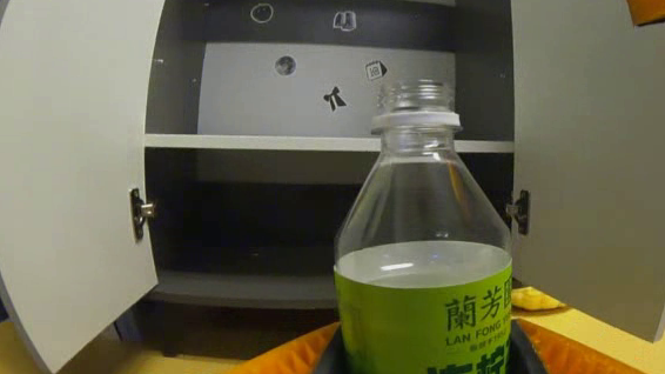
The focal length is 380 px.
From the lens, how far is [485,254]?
0.106 metres

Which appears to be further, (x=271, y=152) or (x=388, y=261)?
(x=271, y=152)

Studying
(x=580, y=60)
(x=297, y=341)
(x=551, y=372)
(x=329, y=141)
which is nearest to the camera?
(x=551, y=372)

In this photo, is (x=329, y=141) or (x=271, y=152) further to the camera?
(x=271, y=152)

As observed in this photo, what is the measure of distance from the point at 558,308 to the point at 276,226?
525 millimetres

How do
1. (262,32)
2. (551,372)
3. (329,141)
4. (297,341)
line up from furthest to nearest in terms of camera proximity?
(262,32) > (329,141) > (297,341) > (551,372)

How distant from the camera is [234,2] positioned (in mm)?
621

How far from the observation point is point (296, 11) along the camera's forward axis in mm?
627

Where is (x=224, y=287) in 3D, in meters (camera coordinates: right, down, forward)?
(-0.138, 0.141, 0.441)

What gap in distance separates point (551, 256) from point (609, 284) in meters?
0.089

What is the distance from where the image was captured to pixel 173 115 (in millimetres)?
514

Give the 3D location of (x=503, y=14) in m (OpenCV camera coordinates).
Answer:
(0.235, -0.282, 0.444)

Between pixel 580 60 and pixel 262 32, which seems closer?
pixel 580 60

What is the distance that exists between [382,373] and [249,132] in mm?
588

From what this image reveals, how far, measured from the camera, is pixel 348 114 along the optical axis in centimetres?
65.3

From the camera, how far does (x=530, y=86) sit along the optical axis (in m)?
0.378

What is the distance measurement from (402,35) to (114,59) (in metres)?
0.514

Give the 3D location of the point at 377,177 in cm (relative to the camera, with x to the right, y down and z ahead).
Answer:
(1.5, -0.4, 12.2)

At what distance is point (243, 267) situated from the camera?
0.520m

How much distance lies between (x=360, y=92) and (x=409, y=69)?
0.105 metres

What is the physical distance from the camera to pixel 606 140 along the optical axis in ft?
0.868

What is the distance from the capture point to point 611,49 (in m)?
0.242

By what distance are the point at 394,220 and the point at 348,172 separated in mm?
535
